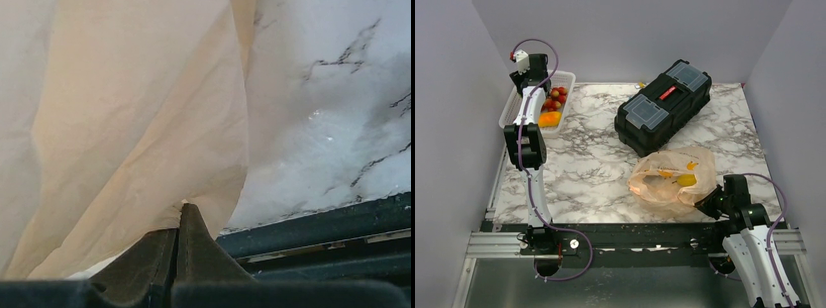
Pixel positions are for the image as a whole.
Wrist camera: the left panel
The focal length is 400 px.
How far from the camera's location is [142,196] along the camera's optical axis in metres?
0.126

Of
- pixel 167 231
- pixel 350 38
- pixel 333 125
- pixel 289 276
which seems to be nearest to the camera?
pixel 167 231

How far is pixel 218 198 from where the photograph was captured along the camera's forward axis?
0.513 feet

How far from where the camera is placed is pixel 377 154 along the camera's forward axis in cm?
15.8

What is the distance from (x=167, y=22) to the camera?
13.0cm

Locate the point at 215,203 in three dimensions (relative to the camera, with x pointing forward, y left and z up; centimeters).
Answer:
(15.7, -0.4, -2.0)

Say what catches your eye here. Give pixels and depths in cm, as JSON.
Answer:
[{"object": "black metal rail", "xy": [377, 229], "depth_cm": 19.6}]

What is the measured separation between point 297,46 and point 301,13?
12 mm

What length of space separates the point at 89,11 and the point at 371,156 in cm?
11.8

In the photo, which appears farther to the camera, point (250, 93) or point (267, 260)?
point (267, 260)

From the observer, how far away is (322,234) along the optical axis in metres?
0.216

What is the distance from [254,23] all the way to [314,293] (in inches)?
5.40

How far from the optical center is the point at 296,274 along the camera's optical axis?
221 mm

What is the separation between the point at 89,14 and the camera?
0.123 m

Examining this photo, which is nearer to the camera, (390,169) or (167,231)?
(167,231)

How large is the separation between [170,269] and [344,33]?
10.3cm

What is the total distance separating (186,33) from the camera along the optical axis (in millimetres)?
131

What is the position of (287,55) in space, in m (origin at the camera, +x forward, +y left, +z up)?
(0.156, -0.032, 0.038)
